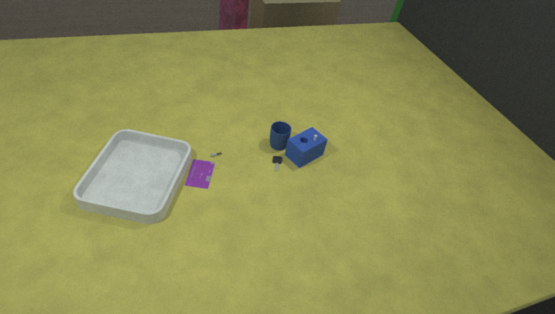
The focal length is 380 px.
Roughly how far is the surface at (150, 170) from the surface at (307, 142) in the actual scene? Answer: 37.5 cm
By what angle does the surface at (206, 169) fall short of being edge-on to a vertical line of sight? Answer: 90°
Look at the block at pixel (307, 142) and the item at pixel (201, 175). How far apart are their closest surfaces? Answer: 17.7 cm
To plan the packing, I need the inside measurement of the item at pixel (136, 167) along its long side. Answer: 21.2 cm
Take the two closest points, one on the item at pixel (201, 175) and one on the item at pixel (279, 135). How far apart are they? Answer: 15.2 cm
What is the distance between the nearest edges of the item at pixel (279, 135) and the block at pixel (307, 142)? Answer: 1.1 cm
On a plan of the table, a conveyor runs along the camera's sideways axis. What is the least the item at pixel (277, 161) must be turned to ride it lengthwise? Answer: 85°
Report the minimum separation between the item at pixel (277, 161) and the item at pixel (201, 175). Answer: 14.1 cm
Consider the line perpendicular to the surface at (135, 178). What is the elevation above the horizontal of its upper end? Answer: 90°
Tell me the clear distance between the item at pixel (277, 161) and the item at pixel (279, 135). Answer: 2.2 cm
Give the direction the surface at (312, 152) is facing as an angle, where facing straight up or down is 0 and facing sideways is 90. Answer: 90°
